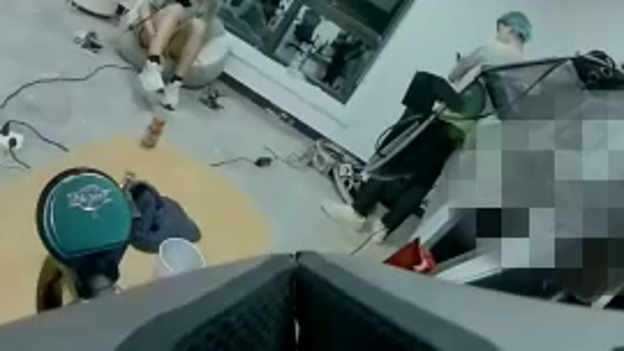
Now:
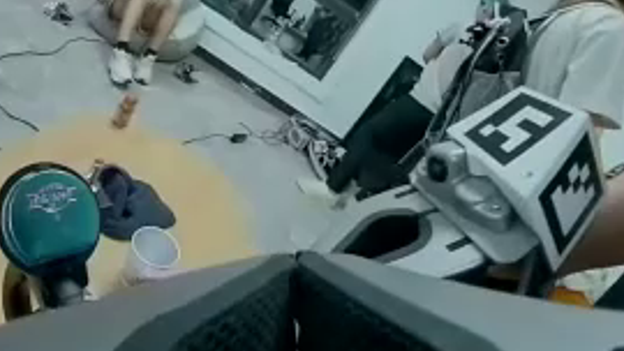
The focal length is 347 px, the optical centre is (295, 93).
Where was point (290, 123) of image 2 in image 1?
[314, 147]
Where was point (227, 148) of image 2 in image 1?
[253, 172]
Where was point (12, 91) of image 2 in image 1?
[44, 114]
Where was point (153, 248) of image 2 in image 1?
[180, 259]
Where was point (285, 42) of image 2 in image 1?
[309, 68]
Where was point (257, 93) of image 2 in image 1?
[282, 118]
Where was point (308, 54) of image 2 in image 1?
[332, 78]
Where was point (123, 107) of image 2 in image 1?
[152, 128]
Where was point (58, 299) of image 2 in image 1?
[91, 290]
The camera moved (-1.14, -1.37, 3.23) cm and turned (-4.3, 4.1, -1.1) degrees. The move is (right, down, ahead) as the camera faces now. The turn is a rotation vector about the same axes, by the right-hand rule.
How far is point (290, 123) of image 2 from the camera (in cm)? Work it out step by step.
Match in image 1: (314, 147)
Lens distortion: small
Corrected for the turn = (314, 147) rotated by (4.3, -4.1, 1.1) degrees = (288, 121)
Shift in x = 288 - 290 = -2 px, too small to triangulate
Depth by eye ≈ 285.6 cm
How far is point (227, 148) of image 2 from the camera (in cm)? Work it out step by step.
Match in image 1: (253, 172)
Lens distortion: small
Corrected for the turn = (253, 172) rotated by (4.3, -4.1, 1.1) degrees = (227, 145)
Shift in y = 145 - 148 = -3 px, too small to triangulate
Depth by eye ≈ 205.6 cm
